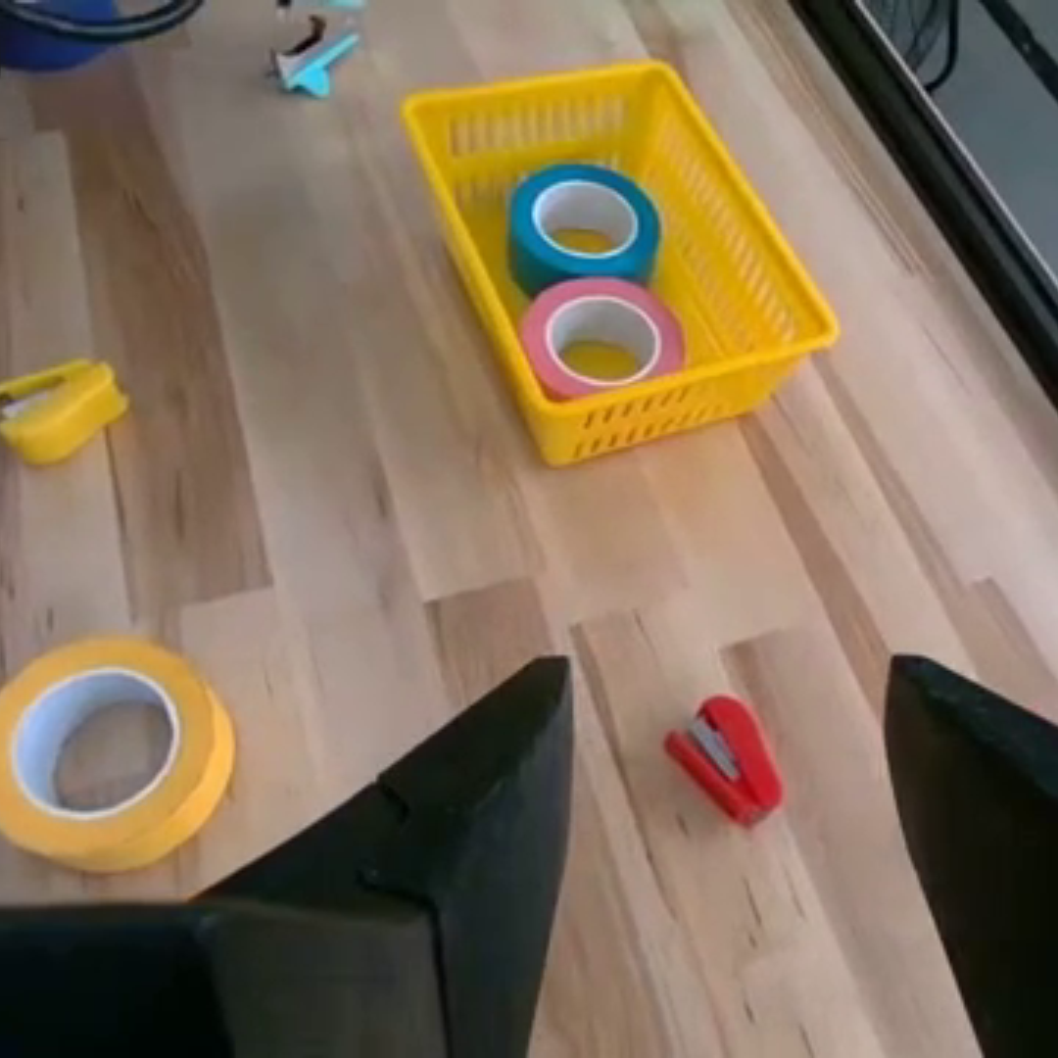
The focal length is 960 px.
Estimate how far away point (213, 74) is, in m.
0.419
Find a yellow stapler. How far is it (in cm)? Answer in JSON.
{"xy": [57, 407], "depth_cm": 30.9}
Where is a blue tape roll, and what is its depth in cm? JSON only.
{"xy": [571, 195], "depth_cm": 37.8}
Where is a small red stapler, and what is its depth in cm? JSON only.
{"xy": [724, 753], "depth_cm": 29.6}
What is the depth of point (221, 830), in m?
0.272
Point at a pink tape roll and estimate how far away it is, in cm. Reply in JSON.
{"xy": [592, 310], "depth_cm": 35.8}
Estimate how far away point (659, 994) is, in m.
0.270
